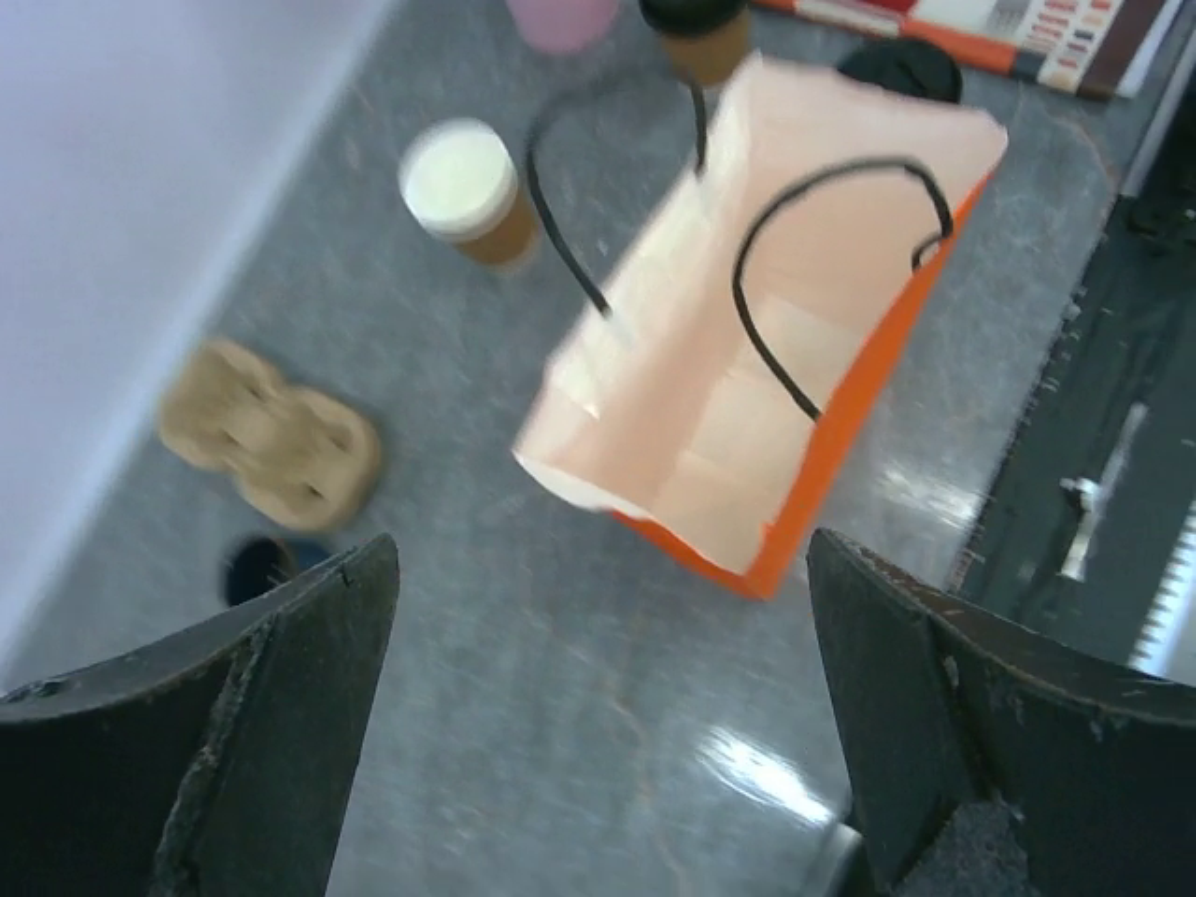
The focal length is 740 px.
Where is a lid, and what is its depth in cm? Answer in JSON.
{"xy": [458, 178], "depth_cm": 55.6}
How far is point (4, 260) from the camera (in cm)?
58.5
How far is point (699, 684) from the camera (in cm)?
52.4
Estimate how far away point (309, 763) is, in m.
0.105
